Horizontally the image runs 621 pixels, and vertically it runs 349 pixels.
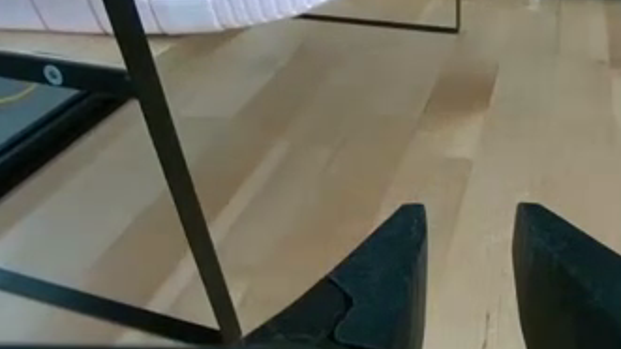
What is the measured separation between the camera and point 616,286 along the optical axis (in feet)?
0.225

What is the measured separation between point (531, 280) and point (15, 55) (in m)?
0.213

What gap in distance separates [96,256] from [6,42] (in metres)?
0.160

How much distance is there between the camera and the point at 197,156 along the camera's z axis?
0.451 metres

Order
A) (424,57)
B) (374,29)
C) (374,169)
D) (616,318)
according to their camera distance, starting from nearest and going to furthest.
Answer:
(616,318) → (374,169) → (424,57) → (374,29)

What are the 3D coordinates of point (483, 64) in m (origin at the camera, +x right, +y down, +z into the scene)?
(0.151, -0.096, 0.514)

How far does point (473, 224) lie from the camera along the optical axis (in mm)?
348

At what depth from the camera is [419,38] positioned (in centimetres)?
57.6

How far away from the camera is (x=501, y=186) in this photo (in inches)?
14.64

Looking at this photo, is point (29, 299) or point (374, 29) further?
point (374, 29)

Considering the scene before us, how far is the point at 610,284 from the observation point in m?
0.069

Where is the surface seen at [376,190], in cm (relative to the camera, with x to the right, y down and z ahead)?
(4.3, 1.0, 38.7)

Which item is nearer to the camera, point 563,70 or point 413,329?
point 413,329

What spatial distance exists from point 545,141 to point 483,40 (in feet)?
0.602

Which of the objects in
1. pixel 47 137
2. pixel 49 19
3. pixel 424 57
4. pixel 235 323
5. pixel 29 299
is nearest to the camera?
pixel 49 19

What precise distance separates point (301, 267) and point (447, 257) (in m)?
0.080

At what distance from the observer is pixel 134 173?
44.1 cm

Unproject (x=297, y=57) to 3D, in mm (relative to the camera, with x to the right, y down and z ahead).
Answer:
(-11, -109, 570)

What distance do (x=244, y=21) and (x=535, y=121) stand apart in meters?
0.283

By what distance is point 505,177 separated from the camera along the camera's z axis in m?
0.378

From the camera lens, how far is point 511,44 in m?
0.539

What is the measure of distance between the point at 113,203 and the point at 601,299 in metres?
0.382

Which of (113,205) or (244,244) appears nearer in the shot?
(244,244)
